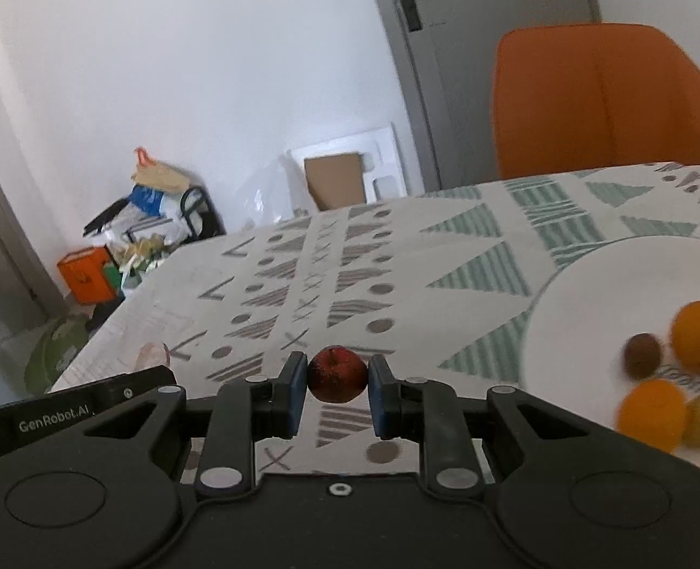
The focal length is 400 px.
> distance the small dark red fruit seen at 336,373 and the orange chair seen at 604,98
71.0 cm
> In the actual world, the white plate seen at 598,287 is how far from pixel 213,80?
172.9 cm
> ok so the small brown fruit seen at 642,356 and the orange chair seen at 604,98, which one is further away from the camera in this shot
the orange chair
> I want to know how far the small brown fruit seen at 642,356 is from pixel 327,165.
157.0 cm
